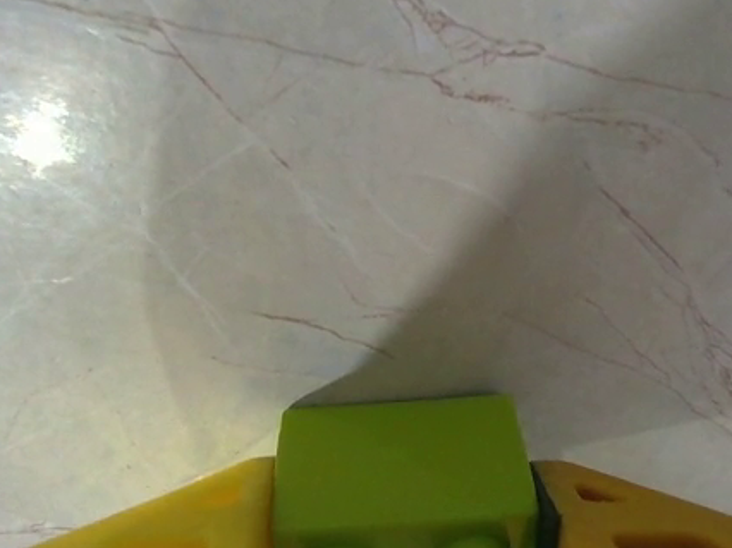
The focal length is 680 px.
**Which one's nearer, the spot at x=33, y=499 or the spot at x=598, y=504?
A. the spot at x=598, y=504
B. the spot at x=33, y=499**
A. the spot at x=598, y=504

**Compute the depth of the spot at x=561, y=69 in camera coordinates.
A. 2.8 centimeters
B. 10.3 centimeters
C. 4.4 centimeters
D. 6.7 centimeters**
D. 6.7 centimeters

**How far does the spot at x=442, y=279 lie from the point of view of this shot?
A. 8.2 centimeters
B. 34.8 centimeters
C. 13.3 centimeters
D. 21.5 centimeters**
A. 8.2 centimeters

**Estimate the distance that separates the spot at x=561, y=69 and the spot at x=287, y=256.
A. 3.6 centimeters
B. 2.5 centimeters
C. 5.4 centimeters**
A. 3.6 centimeters

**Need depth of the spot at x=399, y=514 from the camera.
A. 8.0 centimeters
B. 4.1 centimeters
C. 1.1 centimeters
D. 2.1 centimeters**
A. 8.0 centimeters

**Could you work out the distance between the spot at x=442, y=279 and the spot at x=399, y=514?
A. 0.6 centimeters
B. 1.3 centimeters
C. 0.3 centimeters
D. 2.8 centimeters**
D. 2.8 centimeters

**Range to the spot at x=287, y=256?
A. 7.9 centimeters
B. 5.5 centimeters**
A. 7.9 centimeters

